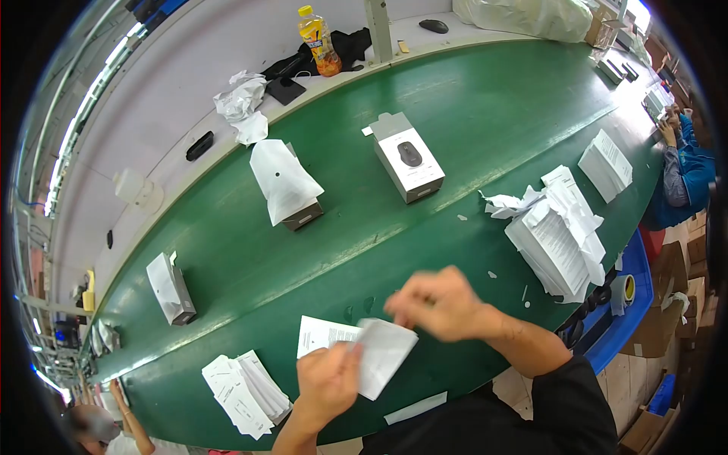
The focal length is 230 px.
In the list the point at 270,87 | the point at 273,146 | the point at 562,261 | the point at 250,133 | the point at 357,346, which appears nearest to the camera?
the point at 357,346

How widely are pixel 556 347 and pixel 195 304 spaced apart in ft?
2.291

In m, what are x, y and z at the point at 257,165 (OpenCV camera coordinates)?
(-0.197, -0.127, 0.363)

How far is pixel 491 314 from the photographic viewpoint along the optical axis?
23.4cm

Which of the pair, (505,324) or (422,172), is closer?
(505,324)

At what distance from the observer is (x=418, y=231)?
0.379m

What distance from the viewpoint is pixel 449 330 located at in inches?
8.86

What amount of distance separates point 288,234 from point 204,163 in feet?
1.265

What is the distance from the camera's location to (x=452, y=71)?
0.462m

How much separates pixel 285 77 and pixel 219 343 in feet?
2.319

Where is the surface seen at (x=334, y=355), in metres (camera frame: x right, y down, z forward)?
(-0.035, 0.122, 0.218)

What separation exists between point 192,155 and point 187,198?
13.9cm

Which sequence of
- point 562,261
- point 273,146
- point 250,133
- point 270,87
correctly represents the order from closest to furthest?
point 562,261, point 273,146, point 250,133, point 270,87

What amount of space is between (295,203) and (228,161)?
1.044ft

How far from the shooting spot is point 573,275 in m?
0.246

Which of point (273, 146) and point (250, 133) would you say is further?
point (250, 133)

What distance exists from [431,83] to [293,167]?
38.5cm

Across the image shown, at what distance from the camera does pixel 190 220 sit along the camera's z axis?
47.5 centimetres

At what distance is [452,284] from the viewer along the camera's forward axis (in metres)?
0.225

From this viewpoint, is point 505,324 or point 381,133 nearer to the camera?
point 505,324

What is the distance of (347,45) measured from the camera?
508mm

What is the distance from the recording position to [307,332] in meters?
0.358

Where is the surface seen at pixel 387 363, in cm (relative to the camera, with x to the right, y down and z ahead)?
(2.1, 14.4, 23.8)
